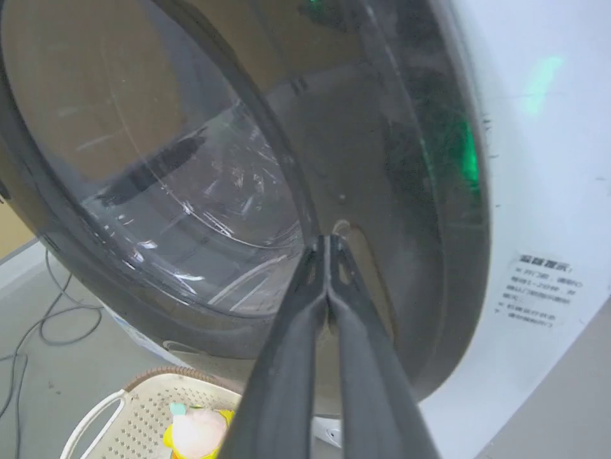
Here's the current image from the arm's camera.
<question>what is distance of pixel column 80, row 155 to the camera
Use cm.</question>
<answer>32.8 cm</answer>
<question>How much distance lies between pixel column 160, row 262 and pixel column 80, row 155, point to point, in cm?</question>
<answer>14.1 cm</answer>
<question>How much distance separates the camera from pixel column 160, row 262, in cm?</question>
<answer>38.2 cm</answer>
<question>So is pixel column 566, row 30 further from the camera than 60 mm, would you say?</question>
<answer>yes</answer>
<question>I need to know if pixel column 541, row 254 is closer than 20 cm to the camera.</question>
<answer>yes</answer>
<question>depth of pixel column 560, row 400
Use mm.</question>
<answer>518 mm</answer>
